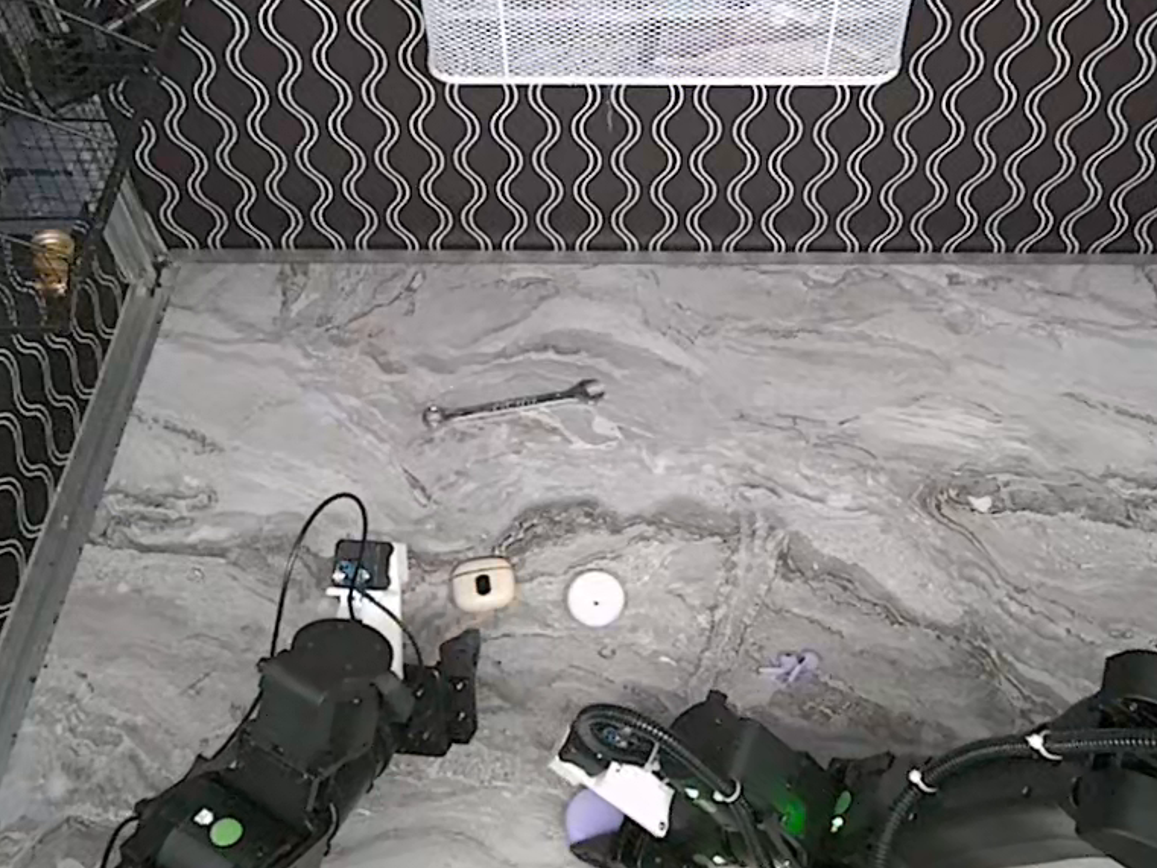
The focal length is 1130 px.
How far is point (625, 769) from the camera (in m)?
0.749
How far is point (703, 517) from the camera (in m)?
1.028
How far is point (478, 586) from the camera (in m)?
0.961
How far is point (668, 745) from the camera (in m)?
0.643
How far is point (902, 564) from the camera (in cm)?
100.2
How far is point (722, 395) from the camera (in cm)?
111.8
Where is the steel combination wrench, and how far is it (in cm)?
(580, 385), 111.8 cm
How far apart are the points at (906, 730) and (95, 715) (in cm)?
65.2
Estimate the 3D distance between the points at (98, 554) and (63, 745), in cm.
17.6
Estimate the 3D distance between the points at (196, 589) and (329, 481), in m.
0.148
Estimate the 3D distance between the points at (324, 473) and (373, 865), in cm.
36.1
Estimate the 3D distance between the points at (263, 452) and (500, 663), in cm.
32.2
